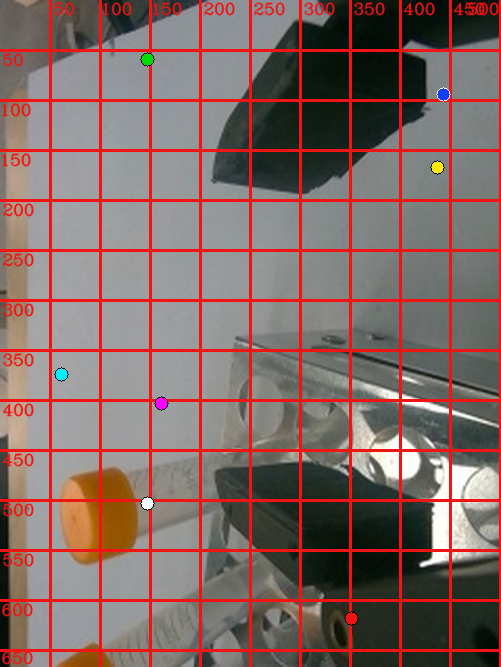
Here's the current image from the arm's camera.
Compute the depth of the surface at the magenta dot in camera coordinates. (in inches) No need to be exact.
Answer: 11 in
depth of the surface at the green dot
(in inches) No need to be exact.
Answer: 11 in
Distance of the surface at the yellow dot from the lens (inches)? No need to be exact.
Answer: 7 in
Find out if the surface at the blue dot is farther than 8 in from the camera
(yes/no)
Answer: no
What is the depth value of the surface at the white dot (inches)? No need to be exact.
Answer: 4 in
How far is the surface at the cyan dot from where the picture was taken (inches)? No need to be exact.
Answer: 15 in
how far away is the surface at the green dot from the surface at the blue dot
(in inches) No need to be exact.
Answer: 8 in
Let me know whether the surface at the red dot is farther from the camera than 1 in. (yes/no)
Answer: yes
